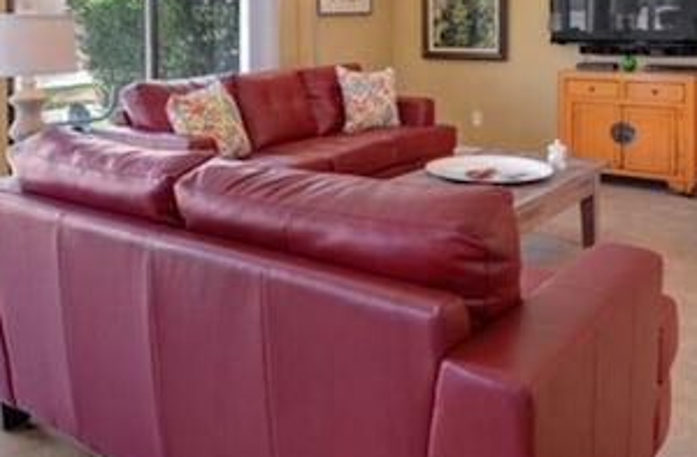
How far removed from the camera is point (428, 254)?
1.34 meters

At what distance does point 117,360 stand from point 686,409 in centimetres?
166

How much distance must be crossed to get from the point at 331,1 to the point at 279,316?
5.10m

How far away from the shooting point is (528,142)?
6294mm

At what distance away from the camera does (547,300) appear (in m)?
1.44

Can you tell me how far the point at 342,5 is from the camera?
6264 mm

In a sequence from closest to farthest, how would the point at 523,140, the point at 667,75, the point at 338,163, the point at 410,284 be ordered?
the point at 410,284 < the point at 338,163 < the point at 667,75 < the point at 523,140

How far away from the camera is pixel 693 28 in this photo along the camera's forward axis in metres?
5.19

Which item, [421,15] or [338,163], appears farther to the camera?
[421,15]

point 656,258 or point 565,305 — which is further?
point 656,258

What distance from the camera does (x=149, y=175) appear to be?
181 cm

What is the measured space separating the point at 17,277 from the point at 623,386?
4.96 feet

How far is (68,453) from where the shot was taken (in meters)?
2.27

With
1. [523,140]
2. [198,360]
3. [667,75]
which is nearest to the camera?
[198,360]

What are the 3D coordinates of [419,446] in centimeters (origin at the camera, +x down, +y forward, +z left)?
(35, 130, -12)

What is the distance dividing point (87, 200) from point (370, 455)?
100 cm

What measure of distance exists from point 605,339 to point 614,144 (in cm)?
428

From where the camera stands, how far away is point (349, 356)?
1.36 metres

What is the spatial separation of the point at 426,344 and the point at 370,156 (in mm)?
3192

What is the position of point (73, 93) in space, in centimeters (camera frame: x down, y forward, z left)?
(-81, 461, 163)

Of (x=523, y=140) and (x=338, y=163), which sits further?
(x=523, y=140)

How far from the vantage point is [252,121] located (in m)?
4.42

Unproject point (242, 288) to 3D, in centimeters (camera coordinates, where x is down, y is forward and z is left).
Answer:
(11, 151, 20)
